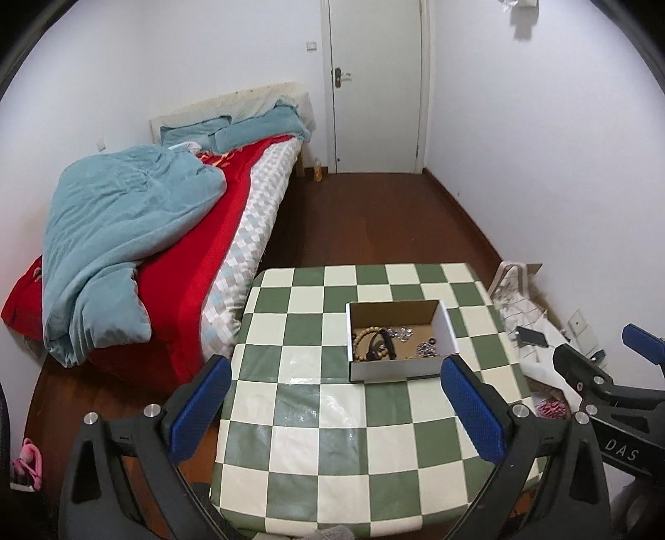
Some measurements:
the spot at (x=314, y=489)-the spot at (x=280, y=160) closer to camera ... the spot at (x=314, y=489)
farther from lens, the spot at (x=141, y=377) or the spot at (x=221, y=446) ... the spot at (x=141, y=377)
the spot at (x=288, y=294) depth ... 58 centimetres
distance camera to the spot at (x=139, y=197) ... 66 centimetres
